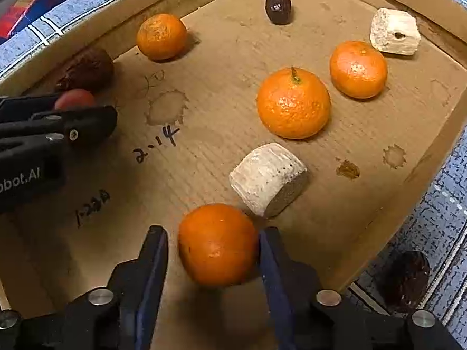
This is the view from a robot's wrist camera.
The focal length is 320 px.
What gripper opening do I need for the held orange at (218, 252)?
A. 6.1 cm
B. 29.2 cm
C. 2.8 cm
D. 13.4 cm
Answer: C.
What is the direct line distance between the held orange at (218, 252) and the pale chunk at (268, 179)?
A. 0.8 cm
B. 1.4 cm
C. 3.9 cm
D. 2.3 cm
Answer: C.
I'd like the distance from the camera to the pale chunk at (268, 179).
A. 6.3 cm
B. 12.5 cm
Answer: B.
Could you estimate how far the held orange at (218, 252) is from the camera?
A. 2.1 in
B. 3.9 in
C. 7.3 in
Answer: B.
